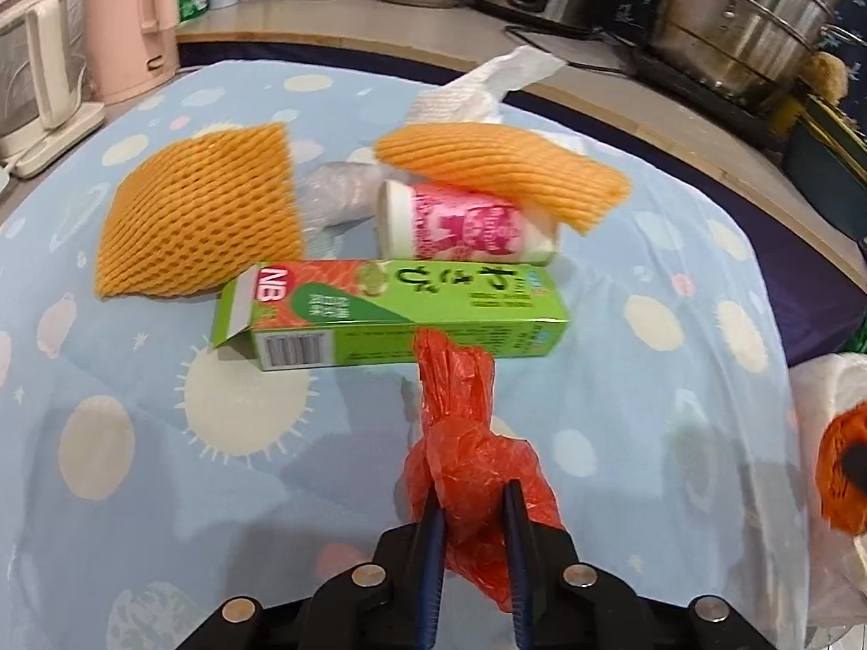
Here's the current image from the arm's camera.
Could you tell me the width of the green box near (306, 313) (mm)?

47 millimetres.

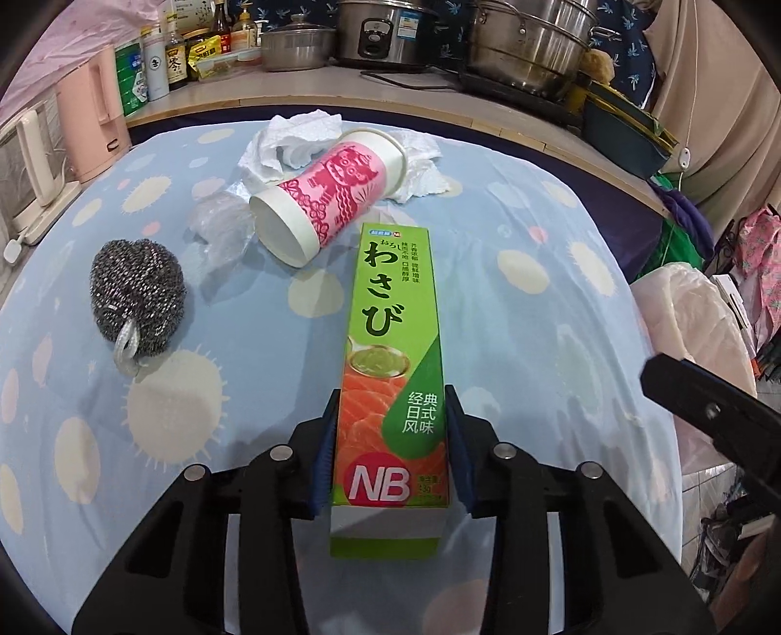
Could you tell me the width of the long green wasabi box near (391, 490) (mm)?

37 millimetres.

